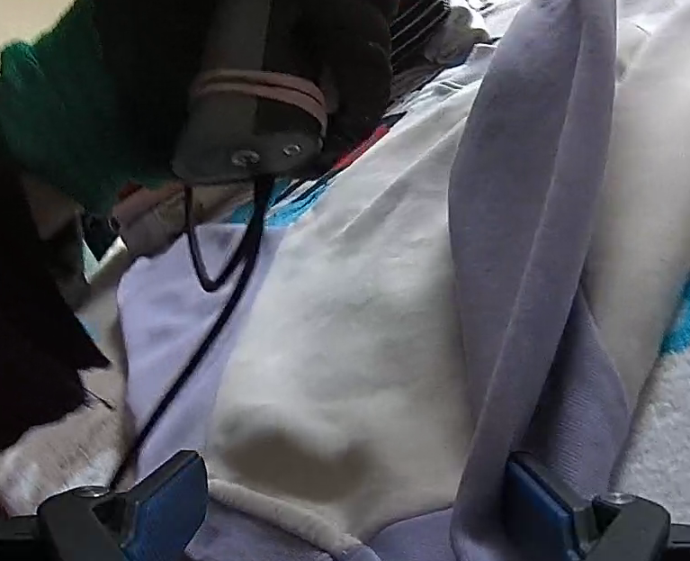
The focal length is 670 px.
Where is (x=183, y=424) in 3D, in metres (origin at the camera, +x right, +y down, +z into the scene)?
(-0.071, 0.062, 0.283)

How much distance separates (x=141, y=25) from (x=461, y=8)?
1.652 ft

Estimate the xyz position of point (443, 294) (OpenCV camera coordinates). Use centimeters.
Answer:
(3.6, 0.5, 24.5)

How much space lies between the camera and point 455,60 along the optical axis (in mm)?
618

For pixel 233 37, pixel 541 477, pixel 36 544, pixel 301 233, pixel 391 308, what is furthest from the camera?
pixel 301 233

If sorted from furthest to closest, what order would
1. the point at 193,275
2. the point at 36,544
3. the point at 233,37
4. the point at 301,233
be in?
1. the point at 193,275
2. the point at 301,233
3. the point at 233,37
4. the point at 36,544

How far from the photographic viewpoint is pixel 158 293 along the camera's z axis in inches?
19.16

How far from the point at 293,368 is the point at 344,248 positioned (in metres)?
0.089

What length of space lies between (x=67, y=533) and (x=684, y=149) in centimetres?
21.4

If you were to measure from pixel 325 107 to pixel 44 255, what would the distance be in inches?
3.86

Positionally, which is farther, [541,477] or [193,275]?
[193,275]

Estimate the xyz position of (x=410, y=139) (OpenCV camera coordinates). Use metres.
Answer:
(0.039, -0.086, 0.401)

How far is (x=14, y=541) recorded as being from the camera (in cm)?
8.3

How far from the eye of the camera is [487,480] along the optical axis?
13.4 cm

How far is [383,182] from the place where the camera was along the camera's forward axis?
0.376 metres

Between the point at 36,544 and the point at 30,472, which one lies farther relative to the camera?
the point at 30,472

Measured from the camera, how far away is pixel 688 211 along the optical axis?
0.187 meters

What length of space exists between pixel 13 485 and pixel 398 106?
0.440 metres

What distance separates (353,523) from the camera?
17.7 cm

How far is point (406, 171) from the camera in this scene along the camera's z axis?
0.341 metres

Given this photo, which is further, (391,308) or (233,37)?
(391,308)

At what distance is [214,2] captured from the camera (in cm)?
19.5

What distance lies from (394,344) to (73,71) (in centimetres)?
14.4
